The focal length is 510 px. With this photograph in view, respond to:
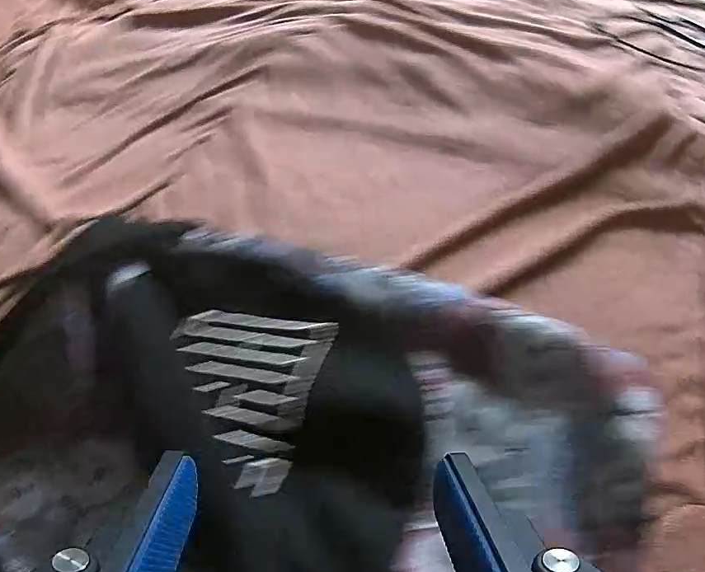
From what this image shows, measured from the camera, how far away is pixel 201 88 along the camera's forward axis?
0.44 meters

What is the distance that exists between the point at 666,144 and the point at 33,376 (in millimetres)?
455

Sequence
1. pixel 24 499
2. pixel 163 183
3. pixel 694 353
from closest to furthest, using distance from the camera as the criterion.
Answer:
1. pixel 24 499
2. pixel 694 353
3. pixel 163 183

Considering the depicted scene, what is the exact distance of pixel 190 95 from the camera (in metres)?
0.43

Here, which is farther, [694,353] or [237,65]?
[237,65]

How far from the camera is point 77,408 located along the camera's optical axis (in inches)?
7.54

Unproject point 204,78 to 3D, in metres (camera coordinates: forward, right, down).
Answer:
(0.445, -0.133, -0.196)

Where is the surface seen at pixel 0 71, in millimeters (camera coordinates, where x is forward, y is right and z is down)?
(531, -453, -300)

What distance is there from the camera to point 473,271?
0.961 ft

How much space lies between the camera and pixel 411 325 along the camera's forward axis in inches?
8.05

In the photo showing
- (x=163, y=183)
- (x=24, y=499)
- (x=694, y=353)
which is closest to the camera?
(x=24, y=499)

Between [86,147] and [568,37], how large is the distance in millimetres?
479

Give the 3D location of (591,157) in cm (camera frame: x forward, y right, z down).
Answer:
(34.8, 17.6, -9.8)

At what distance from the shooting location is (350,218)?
0.32 meters

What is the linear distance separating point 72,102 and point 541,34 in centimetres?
48.2

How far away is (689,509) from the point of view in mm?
202

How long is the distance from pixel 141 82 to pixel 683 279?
1.610ft

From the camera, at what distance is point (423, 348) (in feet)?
0.66

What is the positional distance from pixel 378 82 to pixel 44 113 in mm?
338

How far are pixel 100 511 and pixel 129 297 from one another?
8.9cm

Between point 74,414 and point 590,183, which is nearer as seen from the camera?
point 74,414

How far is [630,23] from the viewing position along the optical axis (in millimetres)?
511

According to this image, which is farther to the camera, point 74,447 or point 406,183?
point 406,183
